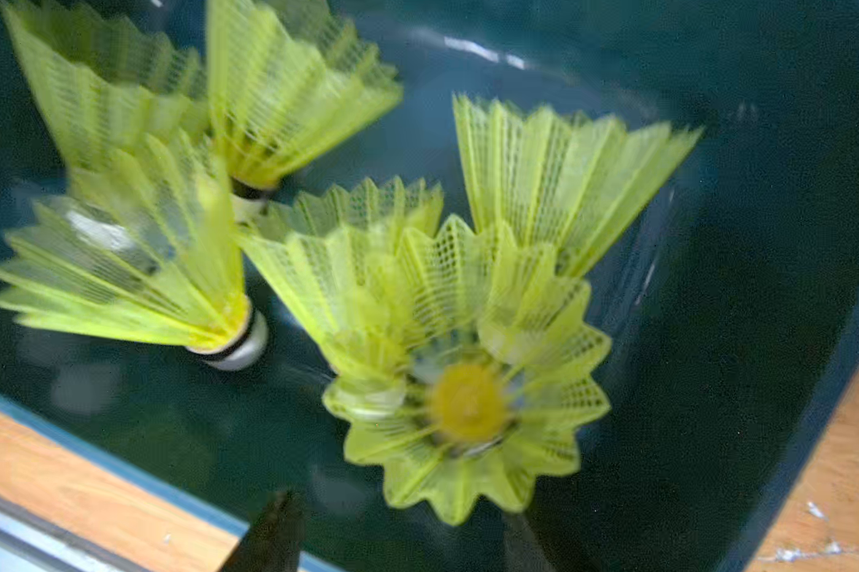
**Which gripper-frame move puts the fingers right at the motion-blurred shuttlecock near <296, 246>? Report lengths in centimeters. No need to be exact.**
3 cm to the left, 5 cm up, 4 cm forward

**Up or down, going by the wrist camera, to point the end effector at the neon yellow-green shuttlecock near <300, 83>?**
up

**Side of the neon yellow-green shuttlecock near <300, 83> with respect to the end effector: left or right?**
left

**So how far away from us is the neon yellow-green shuttlecock near <300, 83> in this picture? Report lengths in centimeters. No need to be exact.**
12 cm

